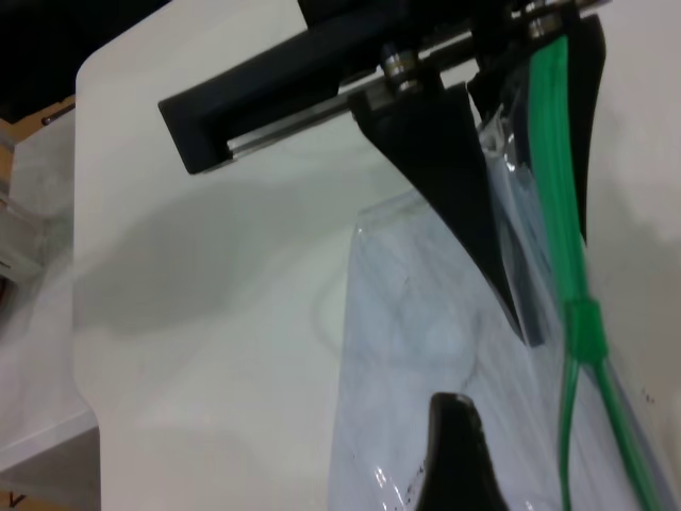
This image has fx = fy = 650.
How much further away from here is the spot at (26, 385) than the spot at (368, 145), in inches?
The spot at (26, 385) sits 17.5 inches further back.
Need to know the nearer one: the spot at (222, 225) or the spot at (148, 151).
That's the spot at (222, 225).
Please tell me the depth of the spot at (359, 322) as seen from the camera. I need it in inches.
I'd estimate 14.7 inches.
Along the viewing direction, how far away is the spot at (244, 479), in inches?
Close to 14.3 inches.
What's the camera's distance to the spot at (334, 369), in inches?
Roughly 14.5 inches from the viewpoint.
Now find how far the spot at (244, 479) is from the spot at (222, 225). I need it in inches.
Straight line: 7.2 inches.
